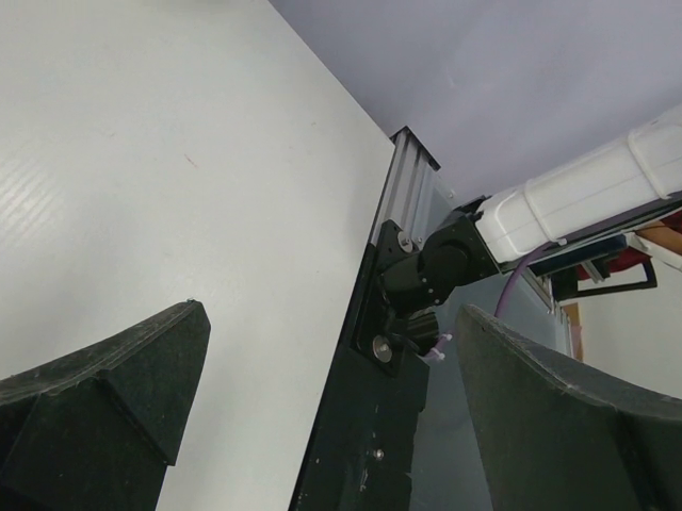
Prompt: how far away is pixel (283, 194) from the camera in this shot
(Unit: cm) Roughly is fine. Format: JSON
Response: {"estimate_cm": 48}

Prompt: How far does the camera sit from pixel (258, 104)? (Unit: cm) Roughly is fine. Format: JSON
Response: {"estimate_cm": 50}

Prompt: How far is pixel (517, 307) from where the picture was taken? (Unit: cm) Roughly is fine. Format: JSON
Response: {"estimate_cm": 82}

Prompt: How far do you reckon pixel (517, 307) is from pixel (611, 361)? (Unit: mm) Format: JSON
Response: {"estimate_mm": 1818}

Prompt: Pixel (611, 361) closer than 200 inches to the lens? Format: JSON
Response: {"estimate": true}

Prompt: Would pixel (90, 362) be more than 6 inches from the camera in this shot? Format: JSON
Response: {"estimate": false}

